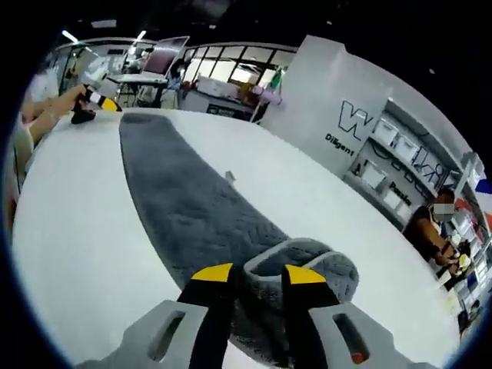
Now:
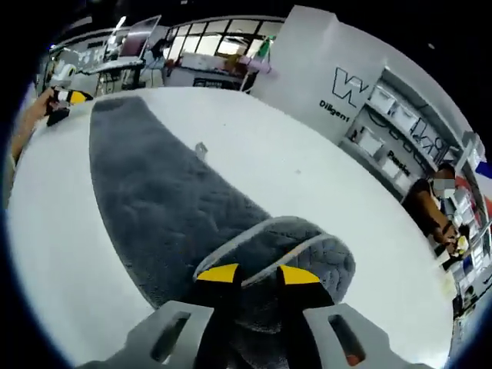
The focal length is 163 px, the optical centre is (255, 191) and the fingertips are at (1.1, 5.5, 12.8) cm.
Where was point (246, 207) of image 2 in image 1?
[271, 228]
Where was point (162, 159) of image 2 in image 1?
[194, 179]
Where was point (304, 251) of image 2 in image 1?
[318, 263]
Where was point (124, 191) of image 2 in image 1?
[162, 202]
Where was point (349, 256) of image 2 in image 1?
[354, 269]
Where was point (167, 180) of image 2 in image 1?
[200, 198]
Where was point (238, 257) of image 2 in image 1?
[271, 263]
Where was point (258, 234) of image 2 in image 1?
[283, 249]
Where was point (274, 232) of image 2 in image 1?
[296, 248]
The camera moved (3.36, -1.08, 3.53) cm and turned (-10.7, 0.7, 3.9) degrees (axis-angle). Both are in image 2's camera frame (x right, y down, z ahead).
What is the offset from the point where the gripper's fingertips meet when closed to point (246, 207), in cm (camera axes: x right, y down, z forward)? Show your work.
Match in image 1: (271, 228)
Lens distortion: small
Without the rotation = (271, 228) rotated by (10.7, -0.7, -3.9) degrees = (270, 196)
Disparity in x = 270 - 246 = 24 px
Pixels from centre = 270 - 255 = 15 px
Depth = (focal length * move right - pixels from centre * move ahead) / disparity = (163 * 3.36 - 15 * 3.53) / 24 = (547.68 - 52.95) / 24 = 494.73 / 24 = 20.6 cm
Right of the camera = (x - centre x) * depth / focal length = (246 - 255) * 20.6 / 163 = -1.1 cm
Down from the camera = (y - centre y) * depth / focal length = (207 - 191) * 20.6 / 163 = 2.0 cm
From the fingertips = (right, down, depth) - fingertips = (-1.1, 2.0, 20.6) - (1.1, 5.5, 12.8) = (-2.2, -3.5, 7.8) cm
Would the fingertips close on that exact spot? no
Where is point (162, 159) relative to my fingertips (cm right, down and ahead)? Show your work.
Match in image 1: (194, 179)
Lens distortion: too large to triangulate
Depth by eye: about 20.9 cm
Right of the camera: about -13.7 cm
Down from the camera: about -4.8 cm
From the fingertips = (right, down, depth) - fingertips = (-13.7, -4.8, 20.9) - (1.1, 5.5, 12.8) = (-14.8, -10.3, 8.1) cm
Would the fingertips close on that exact spot? no
